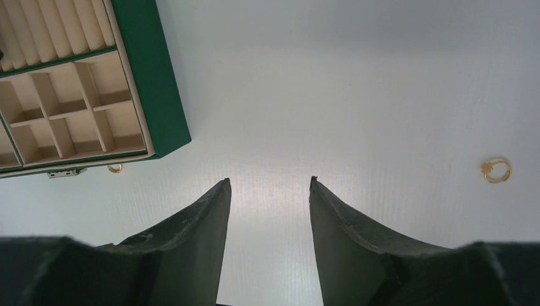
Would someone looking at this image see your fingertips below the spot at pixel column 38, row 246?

No.

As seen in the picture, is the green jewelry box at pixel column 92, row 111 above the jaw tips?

Yes.

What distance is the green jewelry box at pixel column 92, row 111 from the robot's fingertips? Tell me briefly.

Estimated at 0.186 metres.

